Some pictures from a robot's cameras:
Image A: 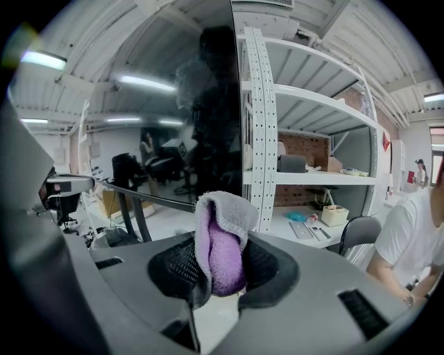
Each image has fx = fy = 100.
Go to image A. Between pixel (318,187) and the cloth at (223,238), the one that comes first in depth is the cloth at (223,238).
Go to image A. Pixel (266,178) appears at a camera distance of 42 cm.
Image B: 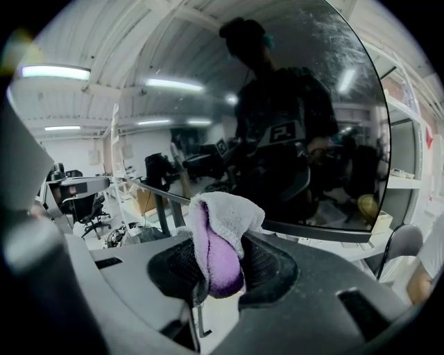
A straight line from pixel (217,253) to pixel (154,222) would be 99 cm long.
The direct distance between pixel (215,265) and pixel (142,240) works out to 73 cm.
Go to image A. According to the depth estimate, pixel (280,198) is 103 cm from the camera.
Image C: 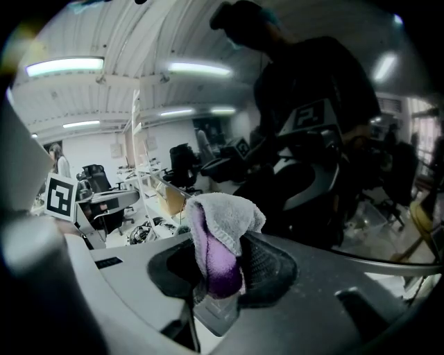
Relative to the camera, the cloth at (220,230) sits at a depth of 7 cm.
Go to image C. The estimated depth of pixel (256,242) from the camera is 7 cm.
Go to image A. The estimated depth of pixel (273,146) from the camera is 40 cm.
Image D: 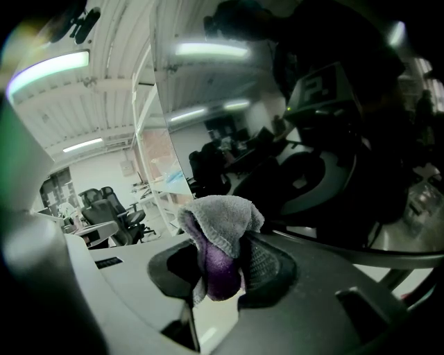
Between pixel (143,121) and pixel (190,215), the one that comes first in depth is pixel (190,215).
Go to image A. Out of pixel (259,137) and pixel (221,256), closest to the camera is pixel (221,256).
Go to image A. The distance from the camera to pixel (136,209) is 45 cm.
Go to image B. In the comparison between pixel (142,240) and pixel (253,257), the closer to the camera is pixel (253,257).
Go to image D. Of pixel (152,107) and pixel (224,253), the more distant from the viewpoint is pixel (152,107).
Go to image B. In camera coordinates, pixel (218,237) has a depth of 7 cm.
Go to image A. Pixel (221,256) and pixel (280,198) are 115 cm apart.
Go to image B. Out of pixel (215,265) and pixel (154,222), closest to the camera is pixel (215,265).
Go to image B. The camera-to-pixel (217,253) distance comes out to 7 cm.
